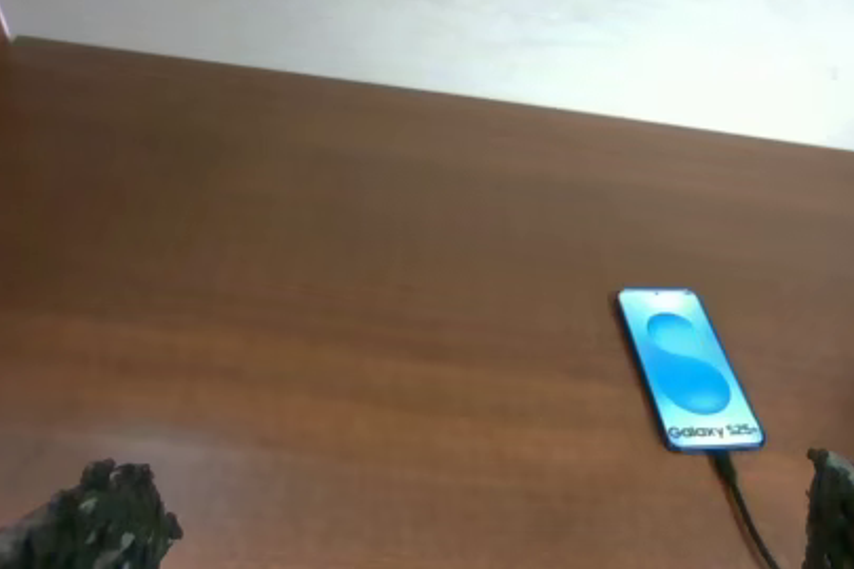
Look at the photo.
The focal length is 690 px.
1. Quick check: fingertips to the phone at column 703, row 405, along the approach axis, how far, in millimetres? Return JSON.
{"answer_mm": 337}
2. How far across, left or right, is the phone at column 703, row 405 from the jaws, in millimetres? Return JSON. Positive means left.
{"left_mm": -157}
